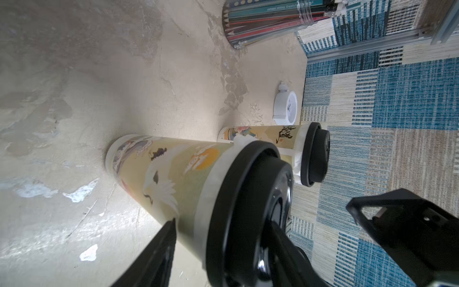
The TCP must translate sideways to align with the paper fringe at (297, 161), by 10.2 cm right.
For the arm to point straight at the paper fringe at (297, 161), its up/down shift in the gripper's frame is 3.4 cm down.
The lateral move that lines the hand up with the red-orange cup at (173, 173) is 3.1 cm left.
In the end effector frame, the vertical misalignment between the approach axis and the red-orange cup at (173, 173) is 2.4 cm up.
